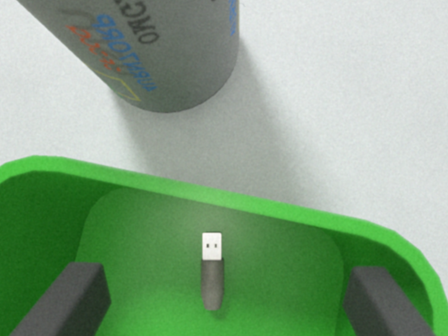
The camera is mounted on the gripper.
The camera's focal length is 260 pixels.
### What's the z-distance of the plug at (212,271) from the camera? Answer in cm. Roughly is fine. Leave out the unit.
11

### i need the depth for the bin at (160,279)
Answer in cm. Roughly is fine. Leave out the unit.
12

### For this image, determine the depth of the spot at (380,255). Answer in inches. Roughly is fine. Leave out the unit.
3

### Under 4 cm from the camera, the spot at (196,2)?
no

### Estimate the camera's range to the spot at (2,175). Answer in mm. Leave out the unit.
75

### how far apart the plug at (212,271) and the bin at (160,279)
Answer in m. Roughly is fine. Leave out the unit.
0.03

